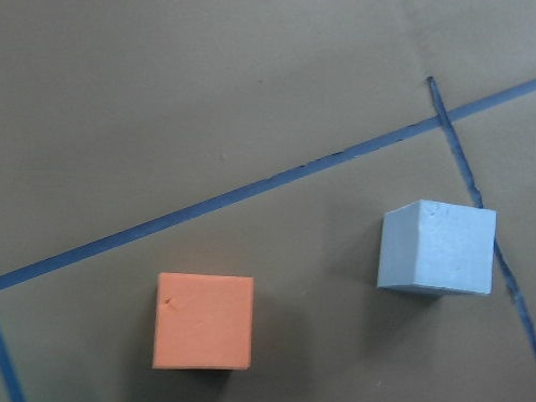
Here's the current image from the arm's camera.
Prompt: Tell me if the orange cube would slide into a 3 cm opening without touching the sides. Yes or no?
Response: no

